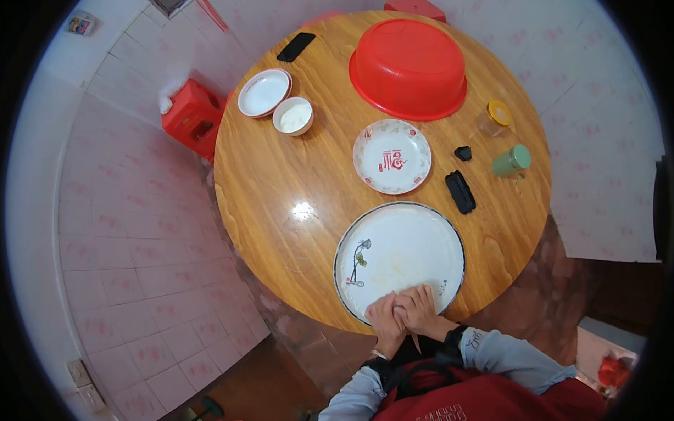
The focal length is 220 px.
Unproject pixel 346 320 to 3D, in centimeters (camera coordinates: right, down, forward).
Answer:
(2.5, 30.7, 55.6)

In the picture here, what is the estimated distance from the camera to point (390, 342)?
0.41m

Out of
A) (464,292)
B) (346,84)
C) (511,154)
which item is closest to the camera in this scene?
(511,154)

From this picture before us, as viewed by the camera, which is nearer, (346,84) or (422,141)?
(422,141)

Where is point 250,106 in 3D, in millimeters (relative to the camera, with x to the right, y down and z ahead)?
(-285, -339, 619)

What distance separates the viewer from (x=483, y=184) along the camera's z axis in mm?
527

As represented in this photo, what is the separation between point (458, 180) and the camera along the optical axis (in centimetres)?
52.2

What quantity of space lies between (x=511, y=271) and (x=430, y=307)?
1.138 ft

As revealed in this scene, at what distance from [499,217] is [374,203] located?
0.39 m

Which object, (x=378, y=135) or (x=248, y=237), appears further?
(x=248, y=237)

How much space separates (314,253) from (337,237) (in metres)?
0.08

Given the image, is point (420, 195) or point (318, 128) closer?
point (420, 195)

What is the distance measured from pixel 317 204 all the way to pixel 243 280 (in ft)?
3.62

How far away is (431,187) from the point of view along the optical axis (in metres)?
0.55

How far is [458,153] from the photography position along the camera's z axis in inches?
20.66

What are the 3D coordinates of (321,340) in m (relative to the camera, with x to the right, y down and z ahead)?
(-0.106, 0.872, 1.281)

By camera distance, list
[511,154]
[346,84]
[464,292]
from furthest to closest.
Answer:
[346,84] > [464,292] > [511,154]

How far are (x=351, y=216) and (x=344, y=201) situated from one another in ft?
0.14

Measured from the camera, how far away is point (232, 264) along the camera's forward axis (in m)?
1.41

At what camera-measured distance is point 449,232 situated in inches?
19.85

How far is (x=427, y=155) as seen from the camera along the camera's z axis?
0.52 m

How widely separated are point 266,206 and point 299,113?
0.29 meters

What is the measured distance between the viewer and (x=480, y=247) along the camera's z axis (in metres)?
0.52
